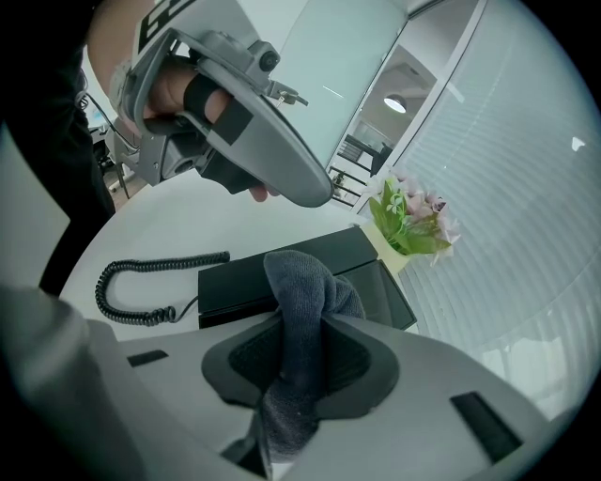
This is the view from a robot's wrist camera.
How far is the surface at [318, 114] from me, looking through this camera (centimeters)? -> 95.4 centimeters
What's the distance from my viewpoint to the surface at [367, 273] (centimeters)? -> 13.1 centimeters
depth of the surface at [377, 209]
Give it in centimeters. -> 24.6 centimeters
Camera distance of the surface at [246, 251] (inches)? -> 7.9 inches
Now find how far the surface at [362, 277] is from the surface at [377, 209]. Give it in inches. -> 6.8 inches
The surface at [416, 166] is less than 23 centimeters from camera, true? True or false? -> false
